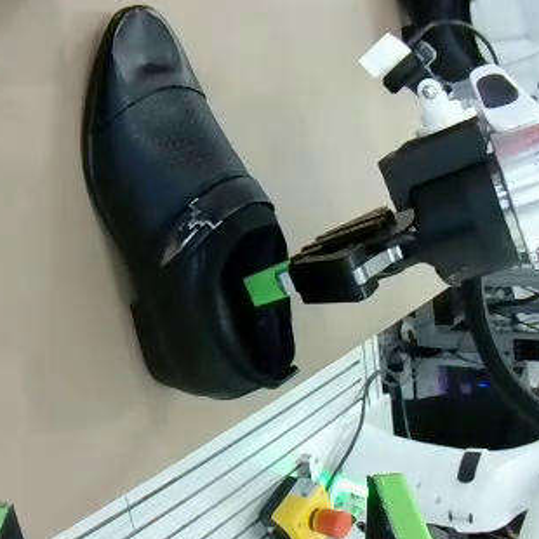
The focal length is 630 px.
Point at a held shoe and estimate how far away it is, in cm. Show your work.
Location: (185, 249)
Edge pixels: (105, 228), (254, 179)
Span in pixels = √((254 − 105)² + (228 − 179)²) = 157 px
Actual span ≈ 10.3 cm
Depth = focal length × actual span ÷ span in pixels = 630 × 10.3 ÷ 157 = 41.3 cm
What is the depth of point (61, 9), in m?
0.38
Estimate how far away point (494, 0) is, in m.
3.20
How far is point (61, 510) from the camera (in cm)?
40.7
